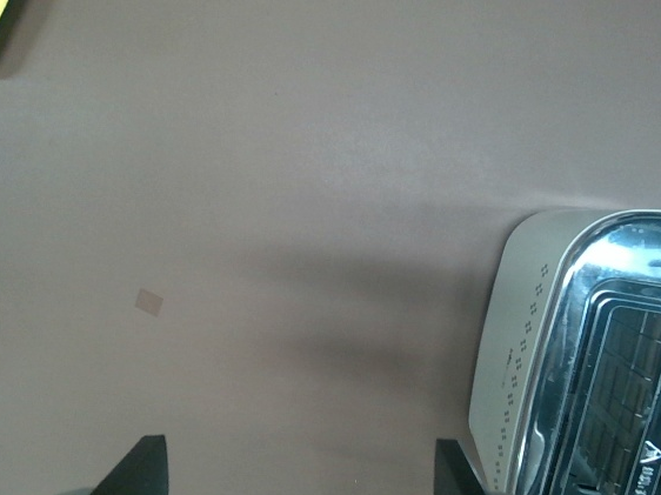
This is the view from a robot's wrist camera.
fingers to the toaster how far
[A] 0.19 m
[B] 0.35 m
[A] 0.19 m
